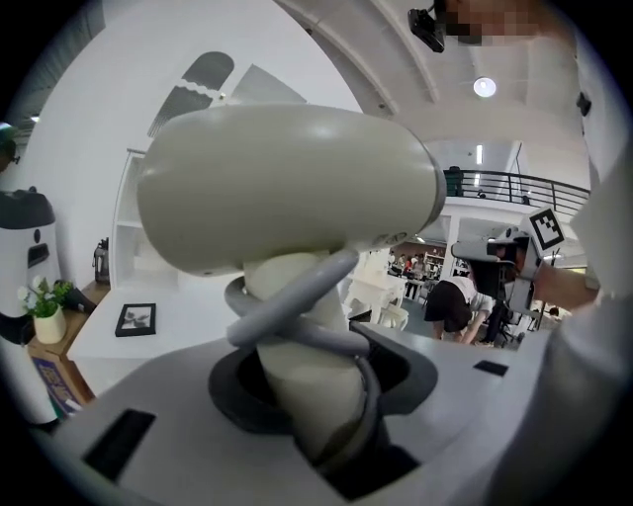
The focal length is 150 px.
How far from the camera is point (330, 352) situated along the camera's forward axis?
0.216 ft

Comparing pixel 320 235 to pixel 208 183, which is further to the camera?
pixel 320 235

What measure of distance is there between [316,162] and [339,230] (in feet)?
0.11

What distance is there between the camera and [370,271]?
5.597 ft

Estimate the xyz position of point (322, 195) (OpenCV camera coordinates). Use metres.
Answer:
(0.001, -0.024, 0.061)

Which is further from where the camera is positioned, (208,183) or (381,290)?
(381,290)

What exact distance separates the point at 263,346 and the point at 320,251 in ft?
0.19

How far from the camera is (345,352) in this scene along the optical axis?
2.62 inches

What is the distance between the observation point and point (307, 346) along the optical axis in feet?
0.21

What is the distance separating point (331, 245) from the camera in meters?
0.08

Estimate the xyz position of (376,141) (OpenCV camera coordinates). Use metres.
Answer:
(0.028, -0.055, 0.063)

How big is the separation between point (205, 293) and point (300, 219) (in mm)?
711

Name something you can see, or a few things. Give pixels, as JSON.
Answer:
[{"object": "grey cord", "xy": [297, 296]}]

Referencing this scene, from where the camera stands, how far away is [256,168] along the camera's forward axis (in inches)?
1.99

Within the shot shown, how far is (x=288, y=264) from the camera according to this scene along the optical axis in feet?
0.23

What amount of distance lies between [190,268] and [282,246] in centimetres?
5.5

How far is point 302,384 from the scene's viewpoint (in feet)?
0.20
